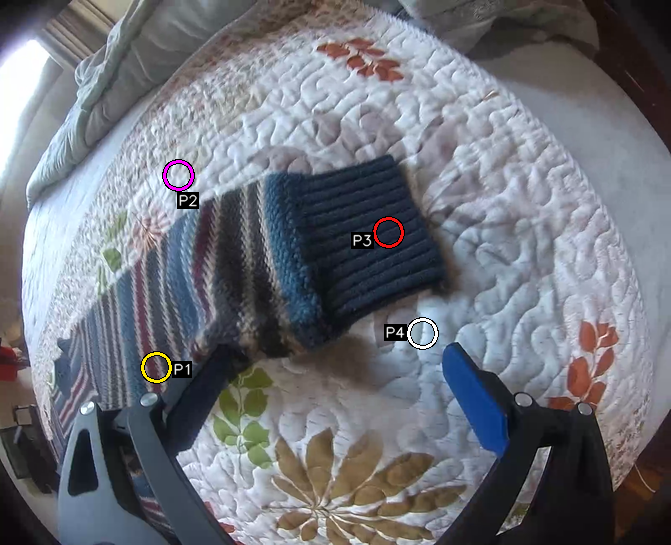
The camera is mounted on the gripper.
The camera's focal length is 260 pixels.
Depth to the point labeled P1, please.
17.0 centimetres
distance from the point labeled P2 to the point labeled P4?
26.3 centimetres
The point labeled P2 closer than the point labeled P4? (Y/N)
N
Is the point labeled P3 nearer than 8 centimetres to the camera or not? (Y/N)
N
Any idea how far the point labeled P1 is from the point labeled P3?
21.2 centimetres
